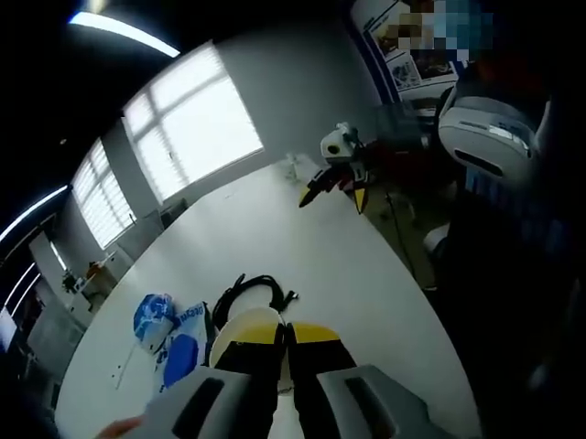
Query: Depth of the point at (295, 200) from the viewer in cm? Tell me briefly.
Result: I'd estimate 63 centimeters.
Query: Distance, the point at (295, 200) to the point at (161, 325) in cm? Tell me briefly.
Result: About 52 centimeters apart.
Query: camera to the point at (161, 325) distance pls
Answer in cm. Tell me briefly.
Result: 27 centimeters from the camera.
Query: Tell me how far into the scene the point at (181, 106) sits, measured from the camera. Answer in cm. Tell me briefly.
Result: I'd say 182 centimeters.
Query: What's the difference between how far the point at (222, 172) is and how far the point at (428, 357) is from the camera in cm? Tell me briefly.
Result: Around 212 centimeters deeper.
